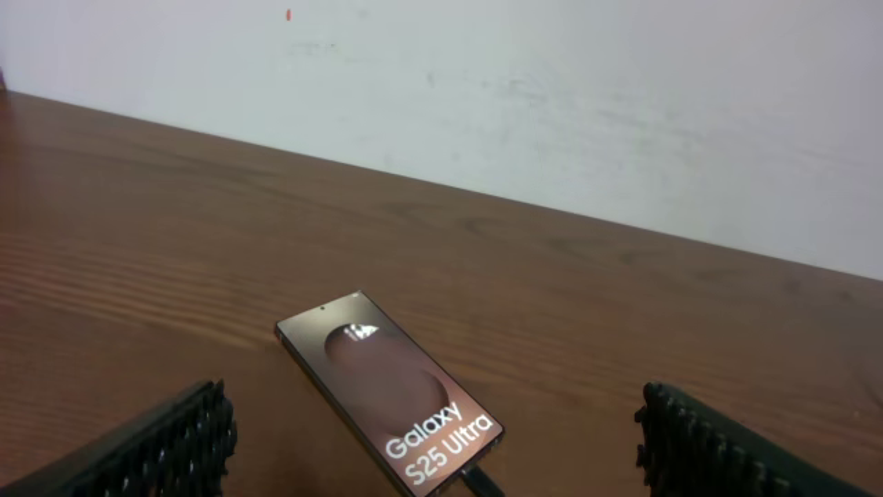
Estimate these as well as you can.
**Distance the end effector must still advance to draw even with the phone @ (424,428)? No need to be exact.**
roughly 13 centimetres

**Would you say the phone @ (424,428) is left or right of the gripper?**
left

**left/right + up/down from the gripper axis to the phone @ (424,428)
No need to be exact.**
1 centimetre to the left / 15 centimetres down

